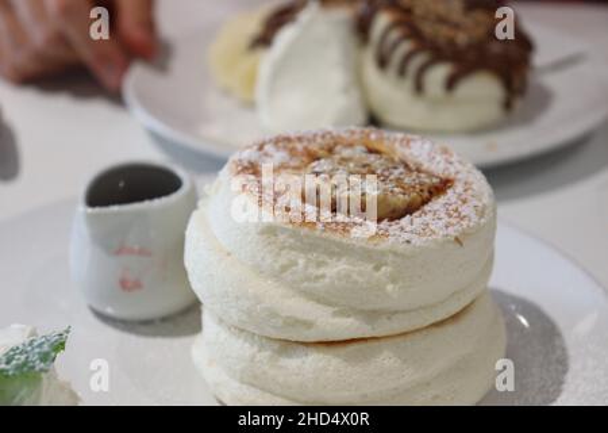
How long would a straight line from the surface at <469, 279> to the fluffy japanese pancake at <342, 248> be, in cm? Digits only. 4.9
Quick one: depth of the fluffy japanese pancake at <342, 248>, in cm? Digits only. 42.0
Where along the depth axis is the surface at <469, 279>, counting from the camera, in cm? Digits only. 43.9
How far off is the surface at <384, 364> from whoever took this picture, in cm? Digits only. 42.8
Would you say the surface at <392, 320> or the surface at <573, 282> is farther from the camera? surface at <573, 282>
